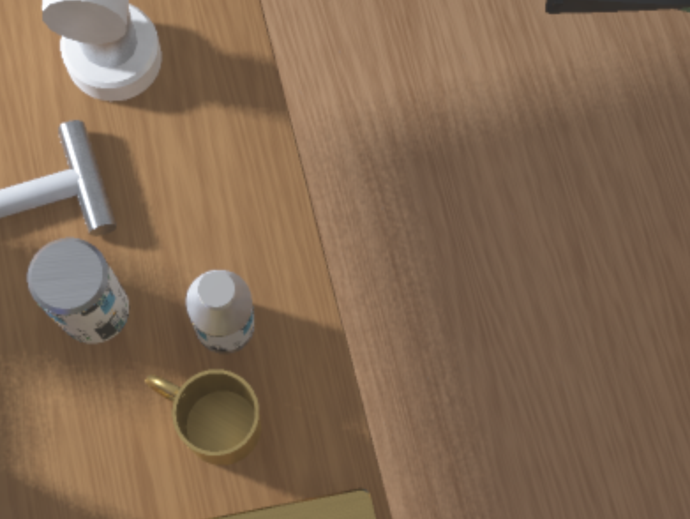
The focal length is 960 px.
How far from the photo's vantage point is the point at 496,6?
77.79 inches

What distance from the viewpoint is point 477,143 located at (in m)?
1.887

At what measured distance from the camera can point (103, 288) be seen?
0.786 m

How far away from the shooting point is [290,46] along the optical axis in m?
1.920

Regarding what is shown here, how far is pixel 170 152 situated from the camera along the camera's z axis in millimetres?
952

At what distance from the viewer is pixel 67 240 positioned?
79.3cm

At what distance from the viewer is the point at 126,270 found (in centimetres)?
91.5
